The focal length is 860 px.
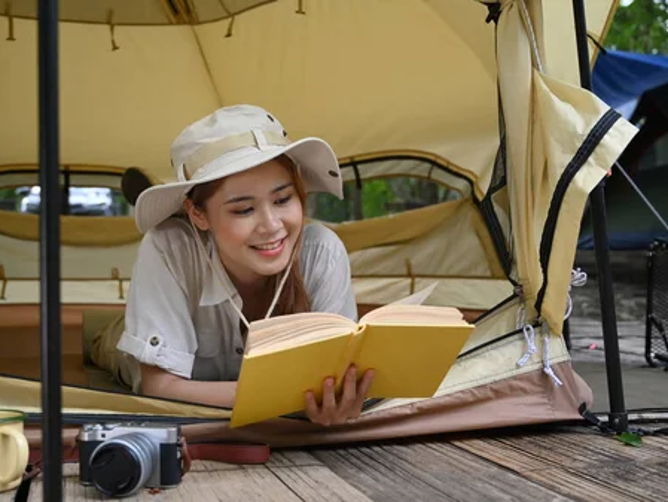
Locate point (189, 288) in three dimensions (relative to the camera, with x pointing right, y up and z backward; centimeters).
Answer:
(-23, -6, -137)

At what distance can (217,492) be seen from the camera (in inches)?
41.0

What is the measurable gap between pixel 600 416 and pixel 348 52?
1351 mm

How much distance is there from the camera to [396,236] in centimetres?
262

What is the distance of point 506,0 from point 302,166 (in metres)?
0.44

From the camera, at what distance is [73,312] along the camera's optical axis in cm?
255

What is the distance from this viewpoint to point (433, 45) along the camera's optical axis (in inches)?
88.4

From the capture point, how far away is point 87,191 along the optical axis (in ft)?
9.01

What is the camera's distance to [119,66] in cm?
268

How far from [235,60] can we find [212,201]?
1459 mm

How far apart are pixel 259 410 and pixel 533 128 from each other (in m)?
0.64

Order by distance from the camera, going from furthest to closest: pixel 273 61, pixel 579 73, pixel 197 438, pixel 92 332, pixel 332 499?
1. pixel 273 61
2. pixel 92 332
3. pixel 579 73
4. pixel 197 438
5. pixel 332 499

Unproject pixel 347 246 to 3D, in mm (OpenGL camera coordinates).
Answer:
(42, 14, -2721)

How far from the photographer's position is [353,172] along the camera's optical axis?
8.85 ft

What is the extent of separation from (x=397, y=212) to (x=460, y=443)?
4.53ft

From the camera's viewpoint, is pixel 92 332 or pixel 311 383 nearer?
pixel 311 383

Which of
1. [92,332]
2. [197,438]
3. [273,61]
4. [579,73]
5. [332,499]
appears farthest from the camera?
[273,61]

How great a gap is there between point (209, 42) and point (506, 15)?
1.42 metres

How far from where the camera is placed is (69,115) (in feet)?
8.78

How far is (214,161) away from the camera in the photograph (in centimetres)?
125

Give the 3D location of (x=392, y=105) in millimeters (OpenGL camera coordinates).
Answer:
(167, 419, -2487)

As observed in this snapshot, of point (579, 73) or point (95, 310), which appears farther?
point (95, 310)

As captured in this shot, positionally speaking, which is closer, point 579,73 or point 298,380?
point 298,380
